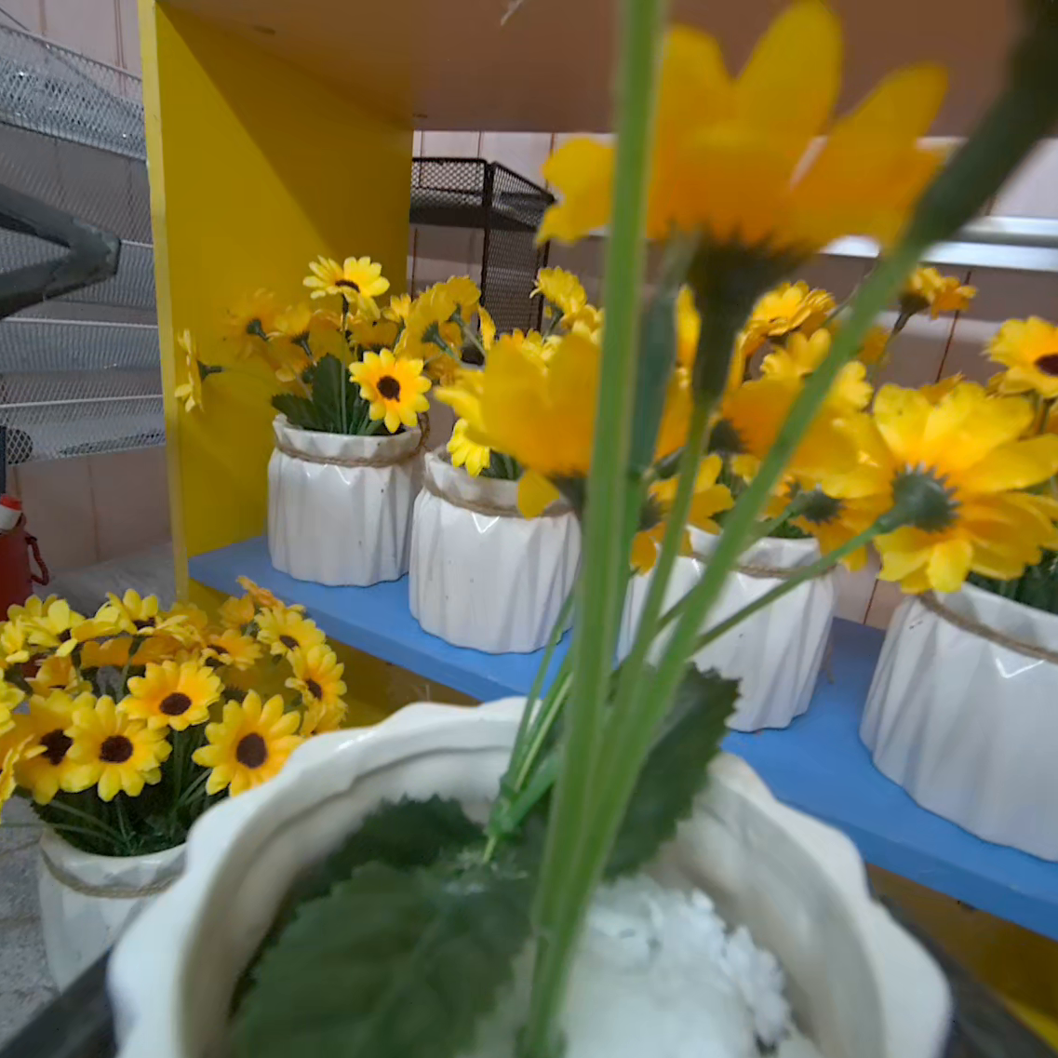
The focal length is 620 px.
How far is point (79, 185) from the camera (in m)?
0.552
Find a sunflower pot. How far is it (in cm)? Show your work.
Position in the image: (1027, 711)
Edges: (987, 838), (1057, 615)
Size in pixels = √((1057 - 987)² + (838 - 615)²) = 234 px
Actual size ≈ 8.2 cm
Distance from the camera = focal length · actual size / size in pixels = 620 · 8.2 / 234 = 21.7 cm
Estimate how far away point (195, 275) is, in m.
0.339
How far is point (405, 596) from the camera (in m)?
0.364
